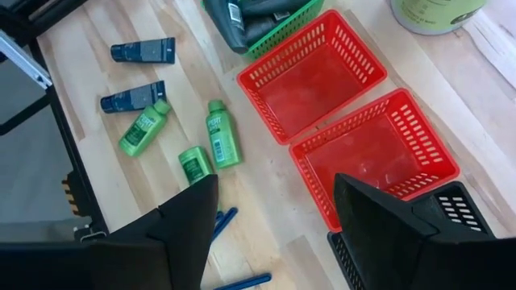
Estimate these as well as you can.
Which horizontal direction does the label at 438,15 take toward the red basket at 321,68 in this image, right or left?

left

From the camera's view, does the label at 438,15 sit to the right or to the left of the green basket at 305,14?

right

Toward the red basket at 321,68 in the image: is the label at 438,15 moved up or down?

down

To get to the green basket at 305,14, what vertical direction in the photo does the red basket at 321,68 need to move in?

up

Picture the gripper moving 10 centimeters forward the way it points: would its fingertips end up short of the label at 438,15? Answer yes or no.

yes

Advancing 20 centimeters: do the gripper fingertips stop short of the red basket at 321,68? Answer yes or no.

yes

